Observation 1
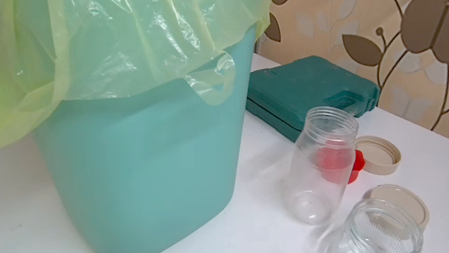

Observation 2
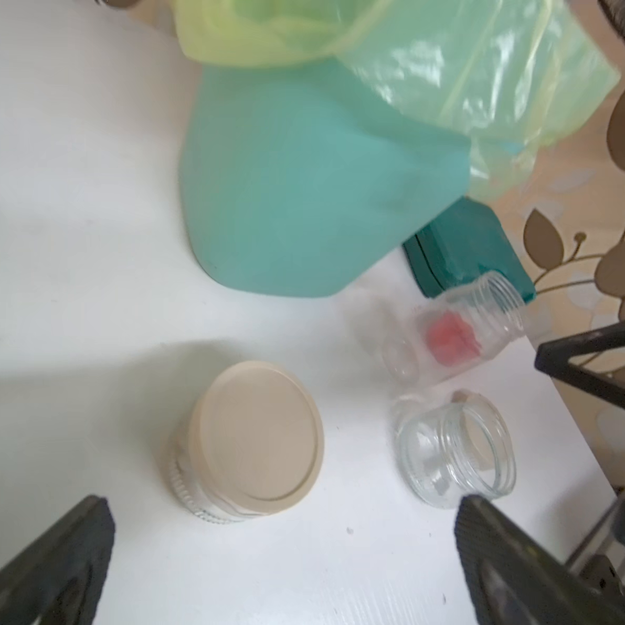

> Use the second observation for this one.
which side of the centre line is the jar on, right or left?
right
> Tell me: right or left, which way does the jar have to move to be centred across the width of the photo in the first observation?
left
